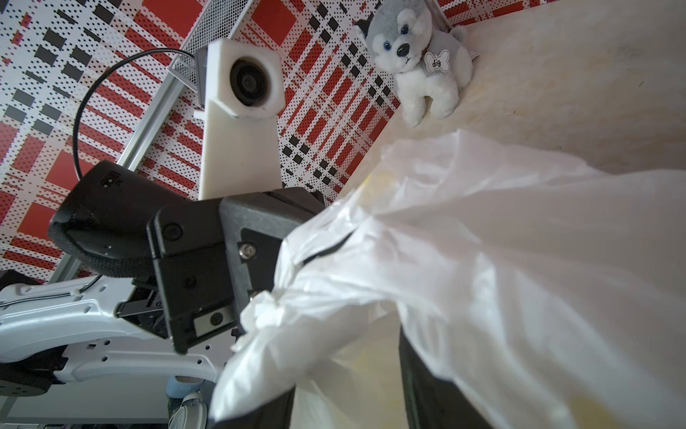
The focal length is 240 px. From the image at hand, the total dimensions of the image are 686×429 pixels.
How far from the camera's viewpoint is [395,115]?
2.101 ft

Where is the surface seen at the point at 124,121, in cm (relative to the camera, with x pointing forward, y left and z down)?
(47.5, 43.8, -16.6)

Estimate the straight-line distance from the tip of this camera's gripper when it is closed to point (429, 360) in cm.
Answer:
4.0

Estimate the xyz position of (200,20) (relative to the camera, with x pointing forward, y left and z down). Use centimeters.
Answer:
(43.9, 26.7, -32.6)

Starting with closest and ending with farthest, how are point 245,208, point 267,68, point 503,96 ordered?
point 245,208, point 267,68, point 503,96

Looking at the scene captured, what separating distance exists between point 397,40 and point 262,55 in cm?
36.7

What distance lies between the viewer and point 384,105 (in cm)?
68.7

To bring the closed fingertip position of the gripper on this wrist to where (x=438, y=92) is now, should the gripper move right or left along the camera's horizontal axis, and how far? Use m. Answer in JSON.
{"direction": "right", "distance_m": 0.180}

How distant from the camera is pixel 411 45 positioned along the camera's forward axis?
0.40 metres

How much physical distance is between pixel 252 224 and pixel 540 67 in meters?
0.51

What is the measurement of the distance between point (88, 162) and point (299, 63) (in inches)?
18.67

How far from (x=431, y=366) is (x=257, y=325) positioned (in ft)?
0.17

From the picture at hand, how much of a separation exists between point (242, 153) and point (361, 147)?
0.60m

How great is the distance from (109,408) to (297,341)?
111.9cm

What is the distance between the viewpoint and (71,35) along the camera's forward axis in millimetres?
408

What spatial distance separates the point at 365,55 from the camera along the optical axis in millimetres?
617

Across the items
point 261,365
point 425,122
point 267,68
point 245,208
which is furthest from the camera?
point 425,122

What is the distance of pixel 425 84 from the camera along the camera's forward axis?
466mm

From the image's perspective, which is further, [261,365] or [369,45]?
[369,45]

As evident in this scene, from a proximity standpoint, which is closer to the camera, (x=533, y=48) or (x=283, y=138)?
(x=533, y=48)

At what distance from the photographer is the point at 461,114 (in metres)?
0.47

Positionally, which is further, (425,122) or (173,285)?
(425,122)

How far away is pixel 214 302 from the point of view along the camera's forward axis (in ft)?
0.40

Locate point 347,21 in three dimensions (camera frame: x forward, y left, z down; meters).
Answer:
(0.571, -0.004, -0.421)

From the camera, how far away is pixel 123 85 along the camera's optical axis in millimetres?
456

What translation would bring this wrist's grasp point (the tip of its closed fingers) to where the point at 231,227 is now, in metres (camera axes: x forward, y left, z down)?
(0.018, 0.054, -0.043)

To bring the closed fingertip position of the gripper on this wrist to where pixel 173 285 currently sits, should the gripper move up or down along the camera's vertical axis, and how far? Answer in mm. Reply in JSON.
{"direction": "up", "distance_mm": 19}
